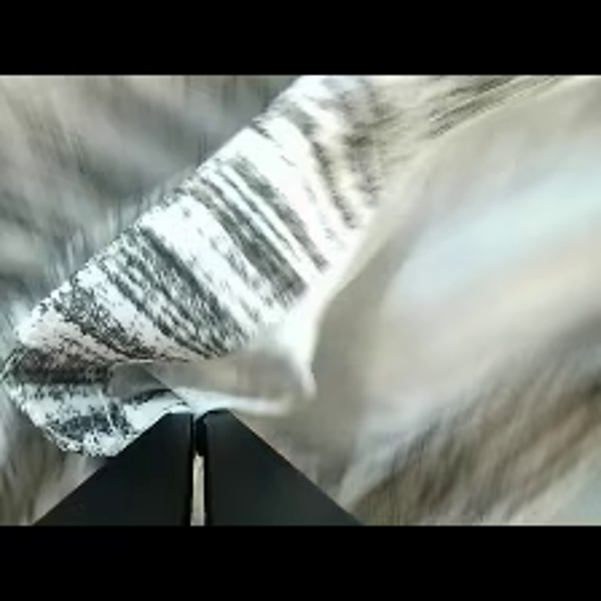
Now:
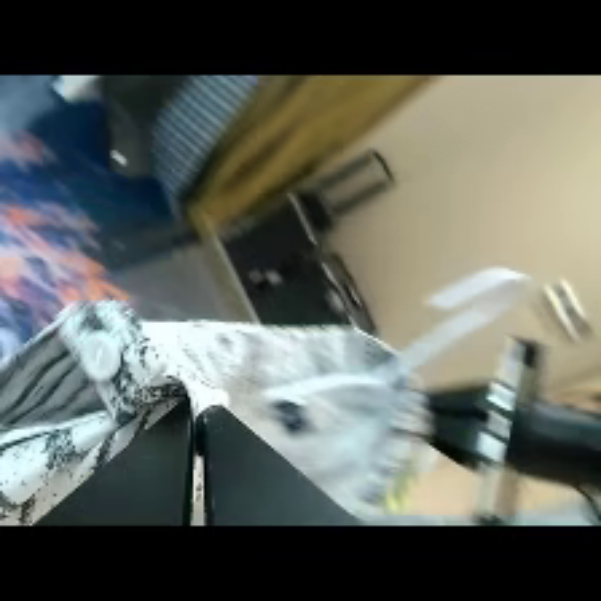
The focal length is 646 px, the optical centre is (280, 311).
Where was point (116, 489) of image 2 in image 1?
on the gripper
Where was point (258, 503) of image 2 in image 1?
on the gripper
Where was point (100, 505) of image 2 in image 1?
on the gripper
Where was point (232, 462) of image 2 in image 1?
on the gripper
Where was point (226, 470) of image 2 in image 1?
on the gripper
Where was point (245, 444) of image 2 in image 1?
on the gripper
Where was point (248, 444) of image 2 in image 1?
on the gripper
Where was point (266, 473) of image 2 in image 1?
on the gripper
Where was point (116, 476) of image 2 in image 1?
on the gripper
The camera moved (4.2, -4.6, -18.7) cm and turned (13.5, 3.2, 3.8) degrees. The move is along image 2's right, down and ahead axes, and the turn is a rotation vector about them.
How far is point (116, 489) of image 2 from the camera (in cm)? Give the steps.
Same point in image 1: it moves with the camera, so can't triangulate
Estimated depth ~ 10.9 cm
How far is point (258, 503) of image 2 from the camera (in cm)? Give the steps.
Same point in image 1: it moves with the camera, so can't triangulate
Estimated depth ~ 10.6 cm
